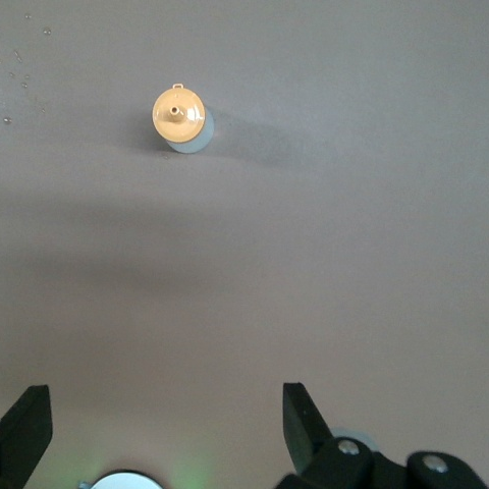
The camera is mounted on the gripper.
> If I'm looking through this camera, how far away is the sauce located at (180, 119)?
roughly 388 mm
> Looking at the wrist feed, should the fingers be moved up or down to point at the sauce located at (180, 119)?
up
